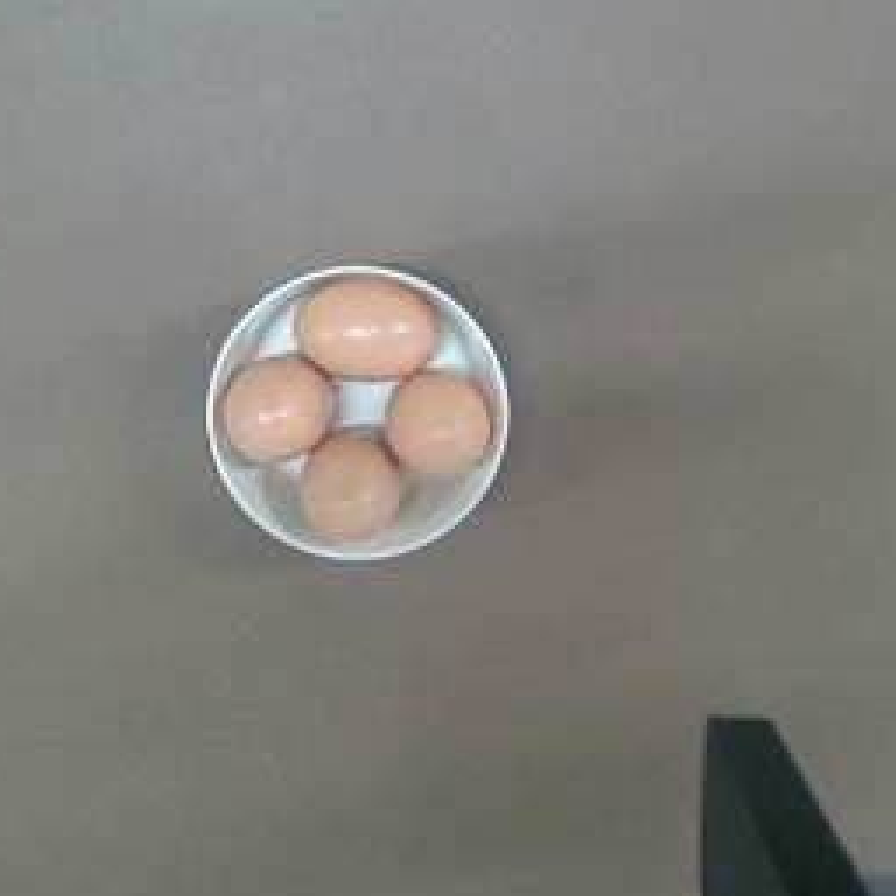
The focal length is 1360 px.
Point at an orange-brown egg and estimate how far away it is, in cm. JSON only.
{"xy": [348, 491], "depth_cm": 53.6}
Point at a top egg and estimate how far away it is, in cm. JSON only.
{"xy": [365, 327], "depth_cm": 53.6}
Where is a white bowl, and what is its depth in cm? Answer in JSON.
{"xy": [435, 509], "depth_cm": 54.8}
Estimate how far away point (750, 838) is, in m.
0.126
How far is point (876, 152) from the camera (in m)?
0.573
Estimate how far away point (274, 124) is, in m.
0.569
